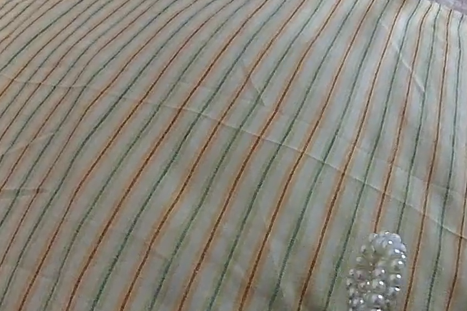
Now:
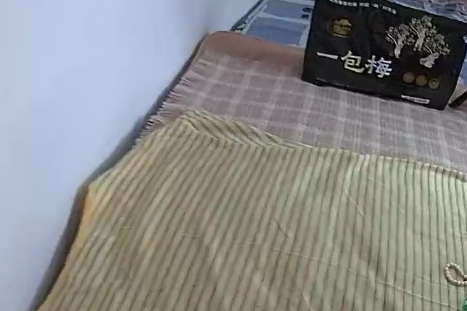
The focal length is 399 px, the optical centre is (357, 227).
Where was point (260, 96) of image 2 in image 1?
out of view
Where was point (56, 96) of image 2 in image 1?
out of view
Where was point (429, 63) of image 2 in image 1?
out of view
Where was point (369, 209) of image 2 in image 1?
[435, 83]
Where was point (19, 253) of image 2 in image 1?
out of view
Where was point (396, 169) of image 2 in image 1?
out of view
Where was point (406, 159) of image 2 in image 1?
out of view
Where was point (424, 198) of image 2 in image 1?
out of view
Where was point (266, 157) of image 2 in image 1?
out of view
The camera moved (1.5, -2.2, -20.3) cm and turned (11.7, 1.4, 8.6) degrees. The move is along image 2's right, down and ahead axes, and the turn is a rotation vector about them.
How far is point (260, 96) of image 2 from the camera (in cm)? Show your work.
Same point in image 1: out of view, so can't triangulate
Estimated depth ~ 51.0 cm
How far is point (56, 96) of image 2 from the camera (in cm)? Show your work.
Same point in image 1: out of view, so can't triangulate
Estimated depth ~ 25.0 cm
